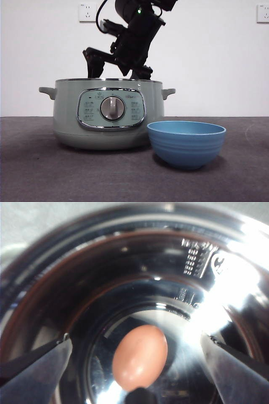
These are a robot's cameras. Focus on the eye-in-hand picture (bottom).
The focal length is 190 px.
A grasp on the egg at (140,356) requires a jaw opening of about 4 cm.
